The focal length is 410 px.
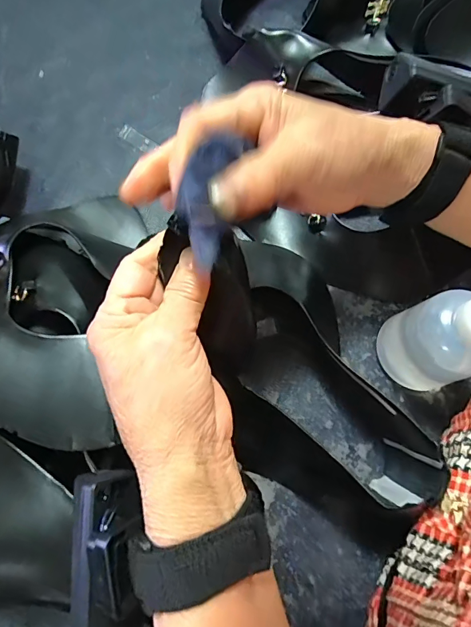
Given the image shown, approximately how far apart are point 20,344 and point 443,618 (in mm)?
272

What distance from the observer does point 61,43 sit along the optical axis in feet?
1.429

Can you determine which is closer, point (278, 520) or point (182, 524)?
point (182, 524)

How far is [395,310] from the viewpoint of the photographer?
36.1 centimetres

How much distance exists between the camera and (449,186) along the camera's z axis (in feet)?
0.756

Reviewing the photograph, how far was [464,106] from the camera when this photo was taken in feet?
0.726

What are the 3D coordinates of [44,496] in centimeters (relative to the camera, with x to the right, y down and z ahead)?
(-11.6, 11.0, 26.4)

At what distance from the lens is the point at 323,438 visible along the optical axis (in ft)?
1.102

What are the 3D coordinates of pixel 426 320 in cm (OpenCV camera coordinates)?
(13.7, 0.4, 28.9)

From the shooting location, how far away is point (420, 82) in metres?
0.218

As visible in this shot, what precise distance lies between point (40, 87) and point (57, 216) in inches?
6.85

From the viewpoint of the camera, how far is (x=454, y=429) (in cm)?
28.8

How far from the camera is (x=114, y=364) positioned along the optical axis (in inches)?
7.22

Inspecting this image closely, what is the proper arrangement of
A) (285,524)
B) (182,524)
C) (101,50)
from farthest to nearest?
(101,50) → (285,524) → (182,524)

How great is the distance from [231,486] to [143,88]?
1.305 feet

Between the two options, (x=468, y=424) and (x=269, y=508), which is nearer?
(x=468, y=424)

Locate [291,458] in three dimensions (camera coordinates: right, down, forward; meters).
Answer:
(0.041, 0.103, 0.307)

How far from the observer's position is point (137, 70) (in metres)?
0.420

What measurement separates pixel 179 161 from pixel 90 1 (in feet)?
1.349

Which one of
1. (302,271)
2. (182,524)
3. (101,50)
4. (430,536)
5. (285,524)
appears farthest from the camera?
(101,50)

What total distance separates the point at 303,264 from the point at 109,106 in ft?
0.879

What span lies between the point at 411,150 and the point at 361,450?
9.05 inches

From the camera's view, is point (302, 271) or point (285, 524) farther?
point (302, 271)
